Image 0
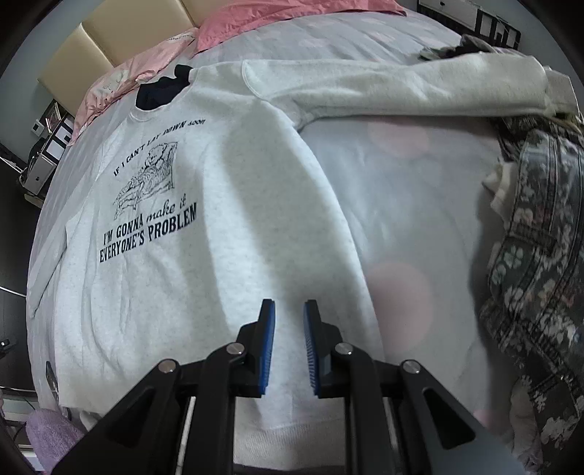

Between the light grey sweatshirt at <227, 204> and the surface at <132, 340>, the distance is 18.9 centimeters.
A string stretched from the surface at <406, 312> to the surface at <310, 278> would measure 7.9 centimeters.
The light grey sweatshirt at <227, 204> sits 20.5 centimeters from the camera.
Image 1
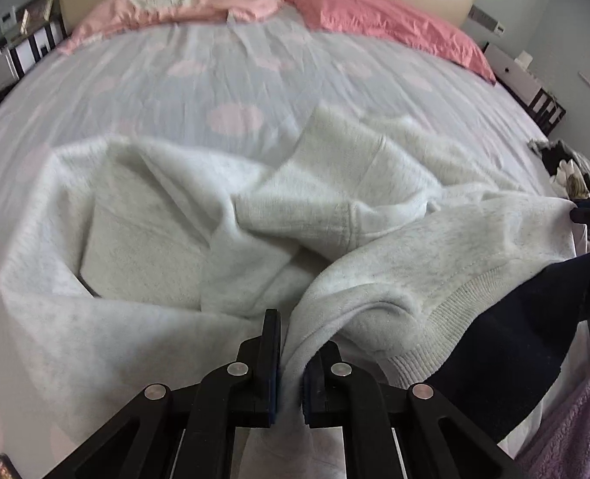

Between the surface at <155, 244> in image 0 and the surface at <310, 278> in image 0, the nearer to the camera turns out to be the surface at <310, 278> in image 0.
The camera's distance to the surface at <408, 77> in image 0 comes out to 16.2 centimeters.
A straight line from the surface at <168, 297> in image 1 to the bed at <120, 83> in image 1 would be 39.5 centimeters long.
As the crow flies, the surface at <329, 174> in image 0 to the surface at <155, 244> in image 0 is 20.3 centimeters.
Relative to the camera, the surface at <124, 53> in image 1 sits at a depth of 38.1 centimeters.
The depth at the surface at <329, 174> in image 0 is 20.0 centimeters.
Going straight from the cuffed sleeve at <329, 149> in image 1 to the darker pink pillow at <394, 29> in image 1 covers 77.2 centimeters.
